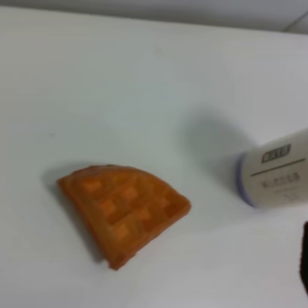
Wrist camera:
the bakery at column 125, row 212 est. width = 0.071 metres.
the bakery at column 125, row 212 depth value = 0.295 metres.
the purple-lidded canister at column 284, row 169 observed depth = 0.320 metres.
